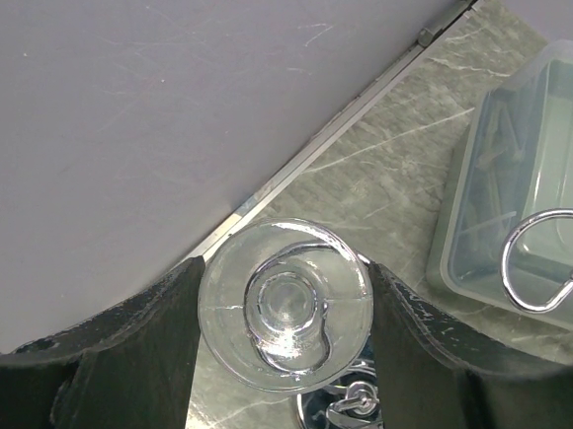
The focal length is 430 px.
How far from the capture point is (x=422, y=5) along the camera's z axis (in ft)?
1.636

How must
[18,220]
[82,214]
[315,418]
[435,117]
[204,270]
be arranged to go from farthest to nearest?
1. [435,117]
2. [315,418]
3. [82,214]
4. [18,220]
5. [204,270]

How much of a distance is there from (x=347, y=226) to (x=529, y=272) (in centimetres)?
23.1

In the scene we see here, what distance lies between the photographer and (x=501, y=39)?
55.8 centimetres

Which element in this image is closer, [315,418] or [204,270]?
[204,270]

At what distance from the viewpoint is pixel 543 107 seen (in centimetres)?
31.3

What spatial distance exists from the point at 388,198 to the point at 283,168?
0.134 meters

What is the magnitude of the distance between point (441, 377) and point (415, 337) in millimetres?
18

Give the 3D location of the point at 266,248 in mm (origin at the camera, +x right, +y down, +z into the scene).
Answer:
(-6, 11, 138)

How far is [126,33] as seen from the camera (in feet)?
0.678

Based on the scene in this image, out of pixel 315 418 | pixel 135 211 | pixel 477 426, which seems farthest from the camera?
pixel 315 418

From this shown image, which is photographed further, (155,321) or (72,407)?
(155,321)

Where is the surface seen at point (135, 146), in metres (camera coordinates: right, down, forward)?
(-0.097, -0.044, 0.280)

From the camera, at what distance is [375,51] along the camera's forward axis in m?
0.490

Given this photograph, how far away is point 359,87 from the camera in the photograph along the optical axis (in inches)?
21.34

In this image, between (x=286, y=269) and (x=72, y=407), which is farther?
(x=286, y=269)

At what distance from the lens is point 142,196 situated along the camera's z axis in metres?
0.338

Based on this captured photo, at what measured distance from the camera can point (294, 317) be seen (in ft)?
0.438

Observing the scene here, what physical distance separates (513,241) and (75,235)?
12.15 inches

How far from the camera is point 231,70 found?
0.971 feet

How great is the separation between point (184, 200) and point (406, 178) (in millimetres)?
269

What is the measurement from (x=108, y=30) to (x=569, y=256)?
30.9 cm

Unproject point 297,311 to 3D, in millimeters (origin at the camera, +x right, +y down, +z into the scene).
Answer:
(4, 30, 134)
